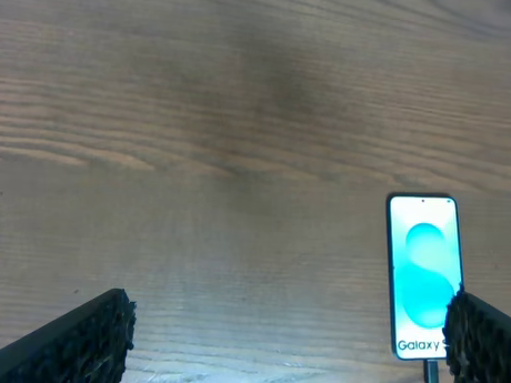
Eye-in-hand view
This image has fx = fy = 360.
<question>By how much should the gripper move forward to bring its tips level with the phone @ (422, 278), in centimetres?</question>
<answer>20.7 centimetres</answer>
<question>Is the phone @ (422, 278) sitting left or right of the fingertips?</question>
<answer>right</answer>
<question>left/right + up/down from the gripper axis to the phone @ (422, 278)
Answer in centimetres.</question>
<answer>right 12.8 centimetres / down 16.7 centimetres</answer>
